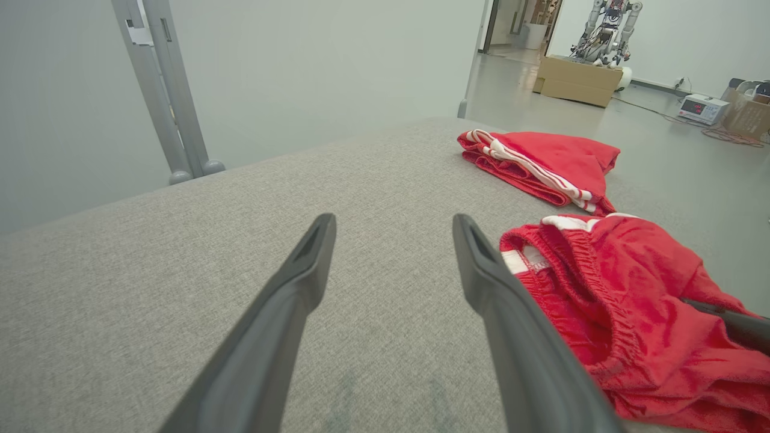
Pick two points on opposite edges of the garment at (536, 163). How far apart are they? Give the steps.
Actual span: about 18.0 cm
Edge pixels: (461, 145), (604, 179)
Apparent span = sqrt((604 - 461)^2 + (179 - 145)^2) = 147 px
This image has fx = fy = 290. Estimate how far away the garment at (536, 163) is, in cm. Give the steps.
Depth = focal length * actual span / apparent span = 290 * 18.0 / 147 = 35.5 cm
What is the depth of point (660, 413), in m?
0.153
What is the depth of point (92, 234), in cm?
23.3
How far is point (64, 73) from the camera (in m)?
0.396
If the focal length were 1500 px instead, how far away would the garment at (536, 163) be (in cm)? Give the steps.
Depth = focal length * actual span / apparent span = 1500 * 18.0 / 147 = 183.7 cm
